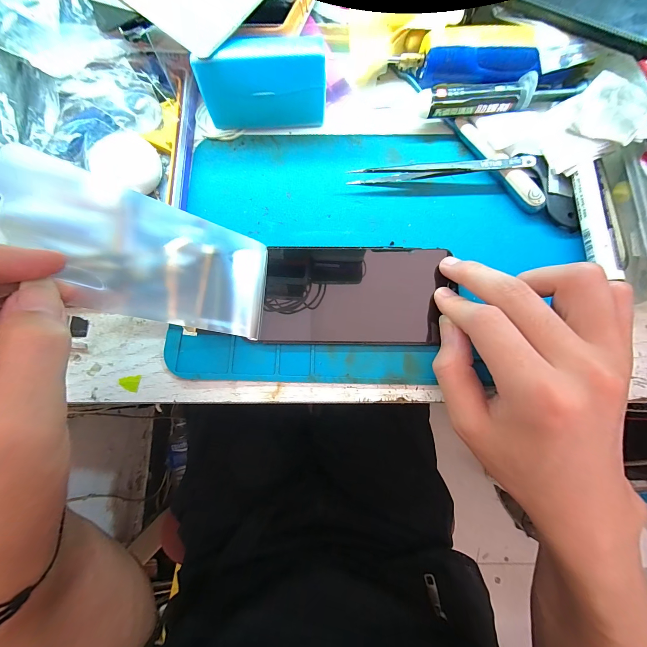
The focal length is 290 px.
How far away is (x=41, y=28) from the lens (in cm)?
19.2

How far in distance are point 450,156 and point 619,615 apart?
12.72 inches

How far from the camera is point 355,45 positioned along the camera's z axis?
0.788 ft

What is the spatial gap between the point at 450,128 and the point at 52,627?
42.4 centimetres

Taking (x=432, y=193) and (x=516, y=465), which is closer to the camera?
(x=516, y=465)

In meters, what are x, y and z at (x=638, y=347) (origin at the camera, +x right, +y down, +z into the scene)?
(0.214, 0.016, 0.196)

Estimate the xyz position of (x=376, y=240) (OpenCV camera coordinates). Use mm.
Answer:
(40, -62, 214)

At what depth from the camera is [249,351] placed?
197 millimetres

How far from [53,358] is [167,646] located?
29.8 centimetres

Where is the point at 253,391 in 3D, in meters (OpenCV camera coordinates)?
(-0.047, 0.046, 0.195)

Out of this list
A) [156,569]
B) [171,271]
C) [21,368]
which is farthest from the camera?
[156,569]

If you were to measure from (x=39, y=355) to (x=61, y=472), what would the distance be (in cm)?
5.1

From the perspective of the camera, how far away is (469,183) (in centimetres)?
22.1

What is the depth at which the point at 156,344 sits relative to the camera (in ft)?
0.664

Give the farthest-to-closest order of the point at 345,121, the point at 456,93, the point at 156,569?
the point at 156,569 → the point at 345,121 → the point at 456,93

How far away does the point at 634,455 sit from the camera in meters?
0.594

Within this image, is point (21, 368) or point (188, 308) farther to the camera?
point (188, 308)

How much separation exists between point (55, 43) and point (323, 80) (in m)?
0.188

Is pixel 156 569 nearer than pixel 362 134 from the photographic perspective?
No

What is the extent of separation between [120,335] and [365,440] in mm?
369

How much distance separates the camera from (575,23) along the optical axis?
0.200 meters

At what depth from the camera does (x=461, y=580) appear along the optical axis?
353mm

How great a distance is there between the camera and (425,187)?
0.223m
